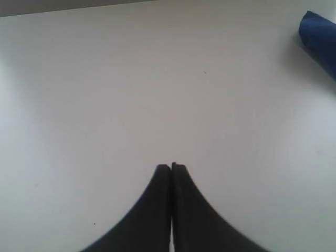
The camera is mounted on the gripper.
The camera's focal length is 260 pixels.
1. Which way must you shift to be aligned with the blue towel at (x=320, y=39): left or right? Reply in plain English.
Right!
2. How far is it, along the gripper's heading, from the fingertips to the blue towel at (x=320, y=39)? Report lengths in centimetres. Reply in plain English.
32.5 centimetres ahead.
